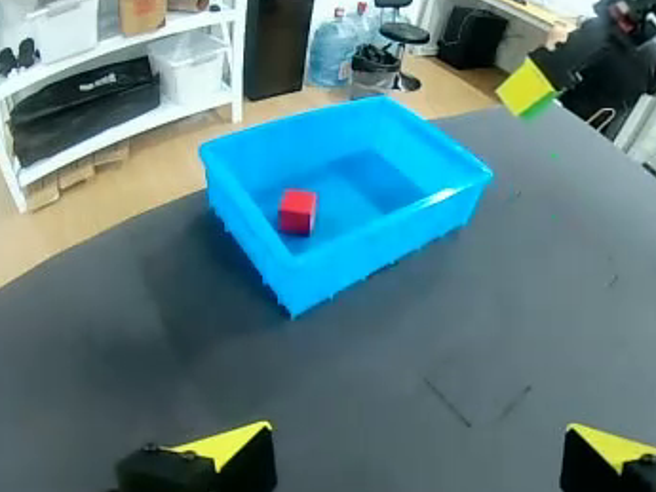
How far is the spot at (552, 137) from where the picture was taken?
Options: 59.7 cm | 37.8 cm
59.7 cm
Estimate the camera's range to the spot at (253, 234).
Options: 114.2 cm | 30.4 cm | 15.7 cm | 58.9 cm
30.4 cm
Not the pixel distance, the real one: how far is the spot at (552, 137) from the spot at (533, 308)?
Options: 25.6 cm | 41.1 cm
41.1 cm
Give me the range from the camera to the spot at (569, 80).
Options: 45.2 cm | 27.8 cm | 17.1 cm
17.1 cm
Estimate the distance between the camera and the spot at (533, 308).
Options: 33.5 cm | 22.4 cm
33.5 cm
What distance separates the spot at (396, 194) from the camera?
Options: 7.2 cm | 42.3 cm | 13.0 cm | 23.4 cm
42.3 cm
The spot at (565, 263) — depth?
Options: 19.4 cm | 38.3 cm | 75.7 cm
38.3 cm
